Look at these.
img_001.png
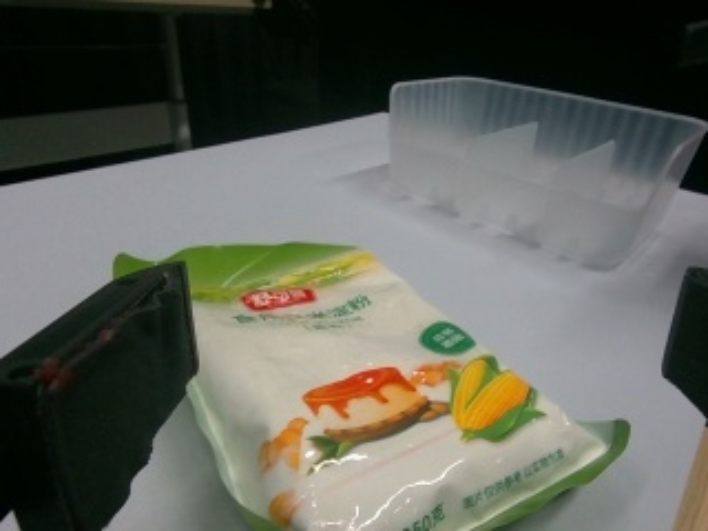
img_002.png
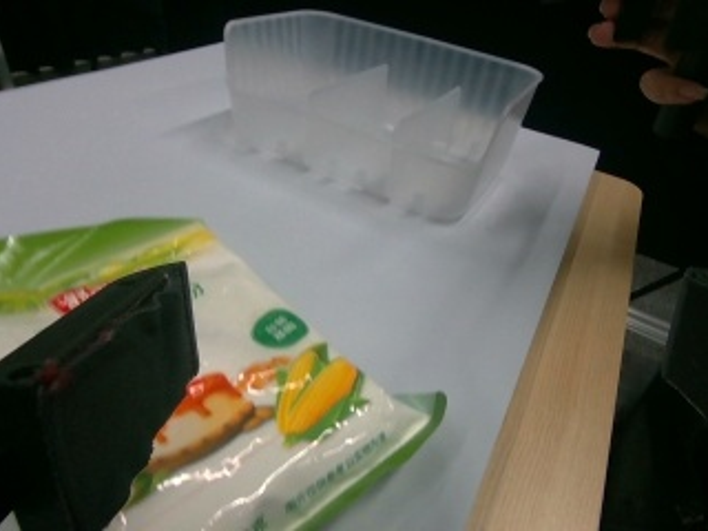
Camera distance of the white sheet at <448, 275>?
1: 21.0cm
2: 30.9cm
2
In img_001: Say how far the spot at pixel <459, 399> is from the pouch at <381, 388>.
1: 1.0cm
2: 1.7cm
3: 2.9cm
3
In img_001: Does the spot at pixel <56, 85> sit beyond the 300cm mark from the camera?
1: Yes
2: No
2
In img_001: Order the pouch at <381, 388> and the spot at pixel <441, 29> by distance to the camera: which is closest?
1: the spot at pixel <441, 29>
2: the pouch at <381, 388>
2
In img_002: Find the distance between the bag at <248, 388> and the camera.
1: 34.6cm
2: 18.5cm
2
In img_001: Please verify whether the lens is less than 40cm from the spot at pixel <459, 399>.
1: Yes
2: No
1
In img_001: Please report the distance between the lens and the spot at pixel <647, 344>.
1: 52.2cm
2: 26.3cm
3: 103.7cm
2
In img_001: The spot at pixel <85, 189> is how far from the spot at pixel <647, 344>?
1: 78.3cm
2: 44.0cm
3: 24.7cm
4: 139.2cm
2
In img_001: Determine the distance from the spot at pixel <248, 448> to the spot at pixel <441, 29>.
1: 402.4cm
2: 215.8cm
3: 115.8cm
3
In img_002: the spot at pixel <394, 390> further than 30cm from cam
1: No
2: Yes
1
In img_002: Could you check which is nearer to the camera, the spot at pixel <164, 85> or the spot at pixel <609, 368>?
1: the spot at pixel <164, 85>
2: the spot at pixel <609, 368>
2
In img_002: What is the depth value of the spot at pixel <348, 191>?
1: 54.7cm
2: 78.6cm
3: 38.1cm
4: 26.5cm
3
